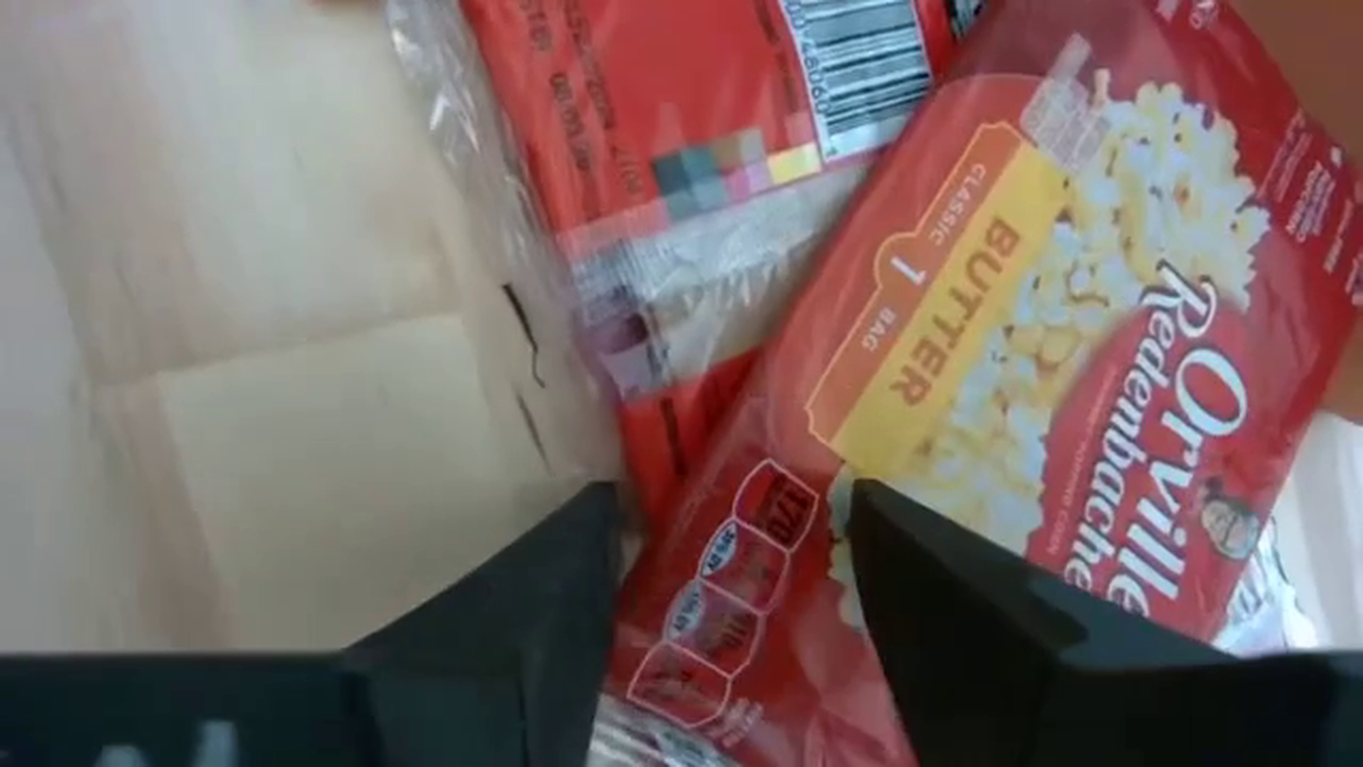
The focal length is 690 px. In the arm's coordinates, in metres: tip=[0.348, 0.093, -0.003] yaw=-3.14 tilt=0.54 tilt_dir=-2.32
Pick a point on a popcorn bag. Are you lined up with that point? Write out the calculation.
Popcorn bag: at (1002, 427)
Going straight down, the gripper lands at: (743, 503)
Offset right in the image ~ 0.039 m
Offset up in the image ~ 0.012 m
Image right, in the arm's axes = (cos(yaw), sin(yaw)) = (cos(-3.14), sin(-3.14)) = (-1.000, -0.002)
Image up, in the arm's axes = (-sin(yaw), cos(yaw)) = (0.002, -1.000)
Move = offset right * image right + offset up * image up = 0.039 * (-1.000, -0.002) + 0.012 * (0.002, -1.000) = (-0.039, -0.012) m
Goal = tip + move = (0.348, 0.093) + (-0.039, -0.012) = (0.309, 0.081) m
Length of the move = sqrt((-0.039)**2 + (-0.012)**2) = 0.041 m
Lined up (within 0.02 m)? 0.041 >= 0.02, so no
